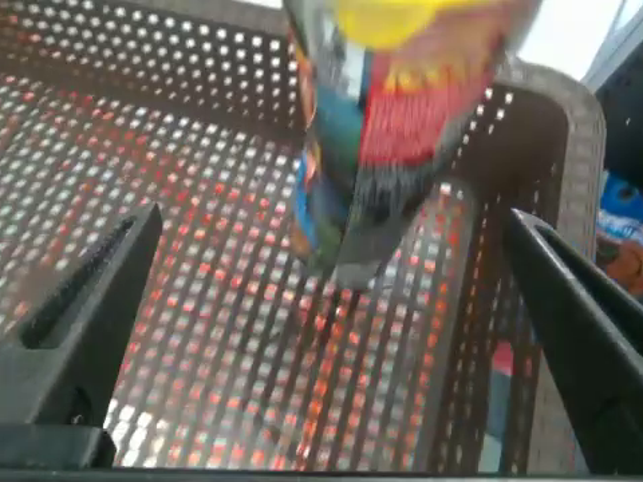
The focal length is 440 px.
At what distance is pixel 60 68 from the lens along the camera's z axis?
309 millimetres

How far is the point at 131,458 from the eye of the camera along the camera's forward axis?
0.24m

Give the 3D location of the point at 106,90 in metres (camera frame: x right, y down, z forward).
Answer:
(-0.159, -0.112, 0.315)

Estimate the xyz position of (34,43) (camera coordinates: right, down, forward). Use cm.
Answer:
(-20.3, -14.0, 29.7)

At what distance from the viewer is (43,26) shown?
11.16 inches

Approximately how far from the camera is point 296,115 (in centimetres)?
29.3

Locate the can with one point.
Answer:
(383, 147)

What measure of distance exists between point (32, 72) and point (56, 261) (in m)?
0.15

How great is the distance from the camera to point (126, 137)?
311 millimetres

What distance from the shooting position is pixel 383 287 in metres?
0.28

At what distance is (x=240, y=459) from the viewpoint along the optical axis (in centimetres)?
24.3

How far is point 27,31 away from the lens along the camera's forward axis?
0.29m
